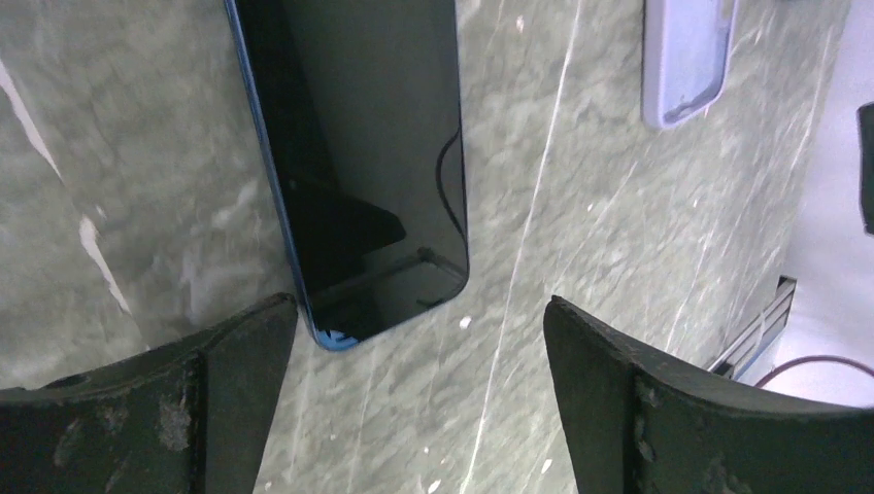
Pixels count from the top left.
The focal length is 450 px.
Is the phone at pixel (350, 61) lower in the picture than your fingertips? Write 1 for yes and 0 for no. 0
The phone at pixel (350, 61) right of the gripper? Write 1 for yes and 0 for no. 0
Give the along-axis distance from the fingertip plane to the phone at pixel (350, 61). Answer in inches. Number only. 1.9
